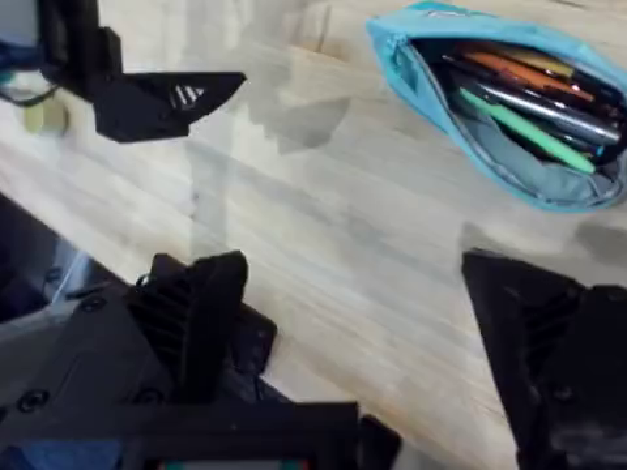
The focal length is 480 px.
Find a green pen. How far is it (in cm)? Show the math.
Location: (497, 111)
Edge pixels: (460, 87), (593, 172)
Span in pixels = √((593 − 460)² + (172 − 87)²) = 158 px
Actual span ≈ 11.3 cm
Depth = focal length × actual span / span in pixels = 480 × 11.3 / 158 = 34.3 cm
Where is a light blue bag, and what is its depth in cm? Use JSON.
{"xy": [558, 188], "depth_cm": 31.7}
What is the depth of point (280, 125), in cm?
50.9
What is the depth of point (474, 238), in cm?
41.7
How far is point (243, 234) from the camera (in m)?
0.545
